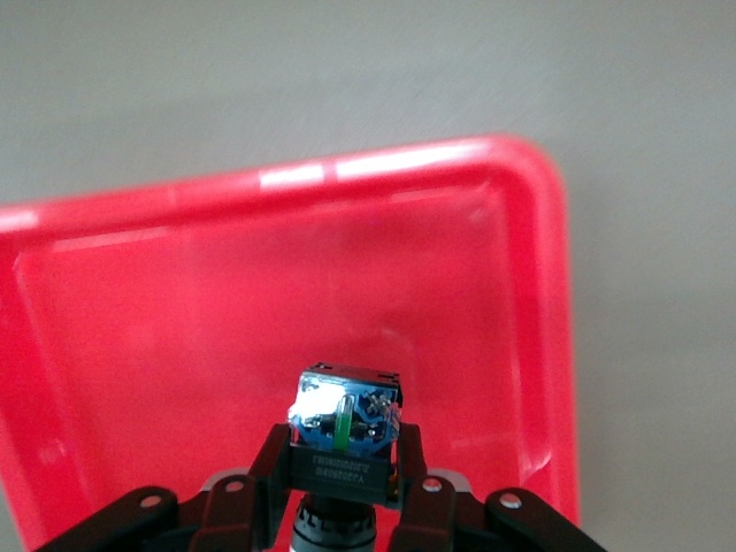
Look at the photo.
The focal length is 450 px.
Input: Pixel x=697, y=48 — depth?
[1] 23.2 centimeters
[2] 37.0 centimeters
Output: [1] 23.2 centimeters
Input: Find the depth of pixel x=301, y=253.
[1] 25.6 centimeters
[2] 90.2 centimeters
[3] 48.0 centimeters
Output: [1] 25.6 centimeters
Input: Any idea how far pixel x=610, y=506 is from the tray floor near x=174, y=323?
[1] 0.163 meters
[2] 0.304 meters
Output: [2] 0.304 meters
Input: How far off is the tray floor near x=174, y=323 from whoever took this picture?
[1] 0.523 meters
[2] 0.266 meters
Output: [2] 0.266 meters
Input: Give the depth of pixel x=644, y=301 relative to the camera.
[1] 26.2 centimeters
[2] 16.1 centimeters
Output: [1] 26.2 centimeters
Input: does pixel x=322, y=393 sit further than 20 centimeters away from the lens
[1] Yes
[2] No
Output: [2] No
